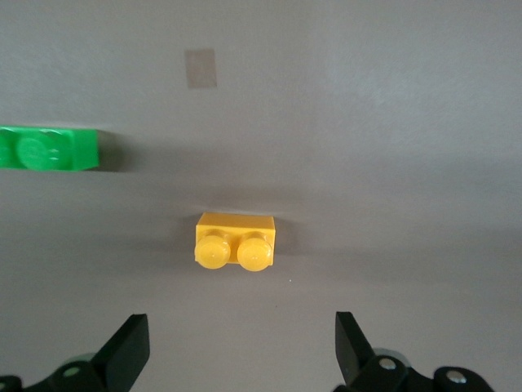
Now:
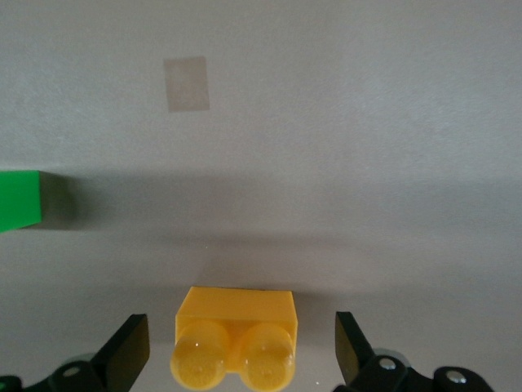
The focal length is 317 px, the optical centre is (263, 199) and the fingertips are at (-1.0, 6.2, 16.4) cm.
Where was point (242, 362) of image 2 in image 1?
[238, 253]
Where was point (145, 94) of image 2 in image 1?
[171, 75]
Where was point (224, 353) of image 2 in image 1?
[227, 247]
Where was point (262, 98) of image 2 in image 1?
[254, 80]
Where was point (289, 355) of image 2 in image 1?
[269, 250]
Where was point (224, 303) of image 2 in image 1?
[227, 221]
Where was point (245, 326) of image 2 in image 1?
[241, 234]
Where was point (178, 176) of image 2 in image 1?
[194, 135]
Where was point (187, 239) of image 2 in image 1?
[201, 179]
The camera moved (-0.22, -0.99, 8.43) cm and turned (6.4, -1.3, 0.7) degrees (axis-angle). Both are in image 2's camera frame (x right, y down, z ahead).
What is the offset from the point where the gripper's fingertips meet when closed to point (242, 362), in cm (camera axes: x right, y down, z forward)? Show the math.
In image 1: (238, 253)
Lens distortion: small
Corrected for the turn = (238, 253) rotated by (-6.4, 1.3, -0.7) degrees = (246, 290)
Shift in y = 290 - 362 = -72 px
Pixels from centre = 290 - 199 = 91 px
Depth = (focal length · move down - pixels from centre · move ahead) / shift = (317 · (-0.99) - 91 · 8.43) / (-72) = (-313.83 - 767.13) / (-72) = -1080.96 / (-72) = 15.0 cm
Right of the camera = (x - centre x) · depth / focal length = (242 - 263) · 15.0 / 317 = -1.0 cm
Down from the camera = (y - centre y) · depth / focal length = (362 - 199) · 15.0 / 317 = 7.7 cm
From the fingertips = (right, down, depth) - fingertips = (-1.0, 7.7, 15.0) - (-1.0, 6.2, 16.4) = (0.0, 1.5, -1.4) cm
If I closed now, would that point be between the fingertips? maybe
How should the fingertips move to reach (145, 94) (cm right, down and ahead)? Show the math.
In image 1: (171, 75)
Lens distortion: small
Corrected for the turn = (171, 75) rotated by (-6.4, 1.3, -0.7) degrees = (181, 116)
Shift in x = 181 - 145 = 36 px
Pixels from centre = 181 - 263 = -82 px
Depth = (focal length · move right - pixels from centre · move ahead) / shift = (317 · (-0.22) - (-82) · 8.43) / 36 = (-69.74 - (-691.26)) / 36 = 621.52 / 36 = 17.3 cm
Right of the camera = (x - centre x) · depth / focal length = (145 - 263) · 17.3 / 317 = -6.4 cm
Down from the camera = (y - centre y) · depth / focal length = (94 - 199) · 17.3 / 317 = -5.7 cm
From the fingertips = (right, down, depth) - fingertips = (-6.4, -5.7, 17.3) - (-1.0, 6.2, 16.4) = (-5.4, -11.9, 0.9) cm
If I closed now, would that point be between the fingertips? no
